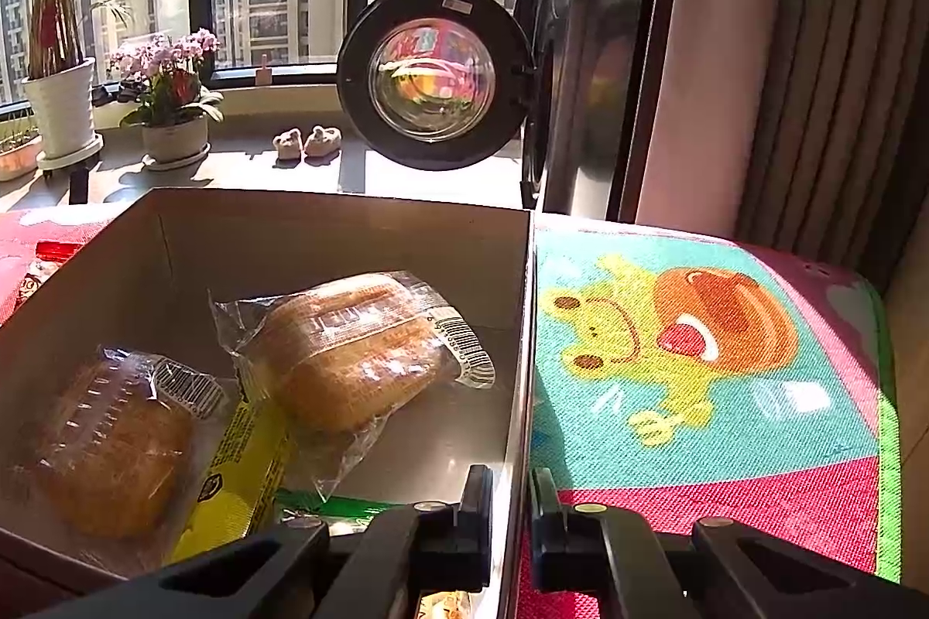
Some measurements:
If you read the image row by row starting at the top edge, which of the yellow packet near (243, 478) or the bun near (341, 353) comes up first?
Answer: The bun
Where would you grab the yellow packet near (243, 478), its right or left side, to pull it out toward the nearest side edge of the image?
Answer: Left
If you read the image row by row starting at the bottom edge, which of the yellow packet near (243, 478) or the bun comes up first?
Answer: The yellow packet
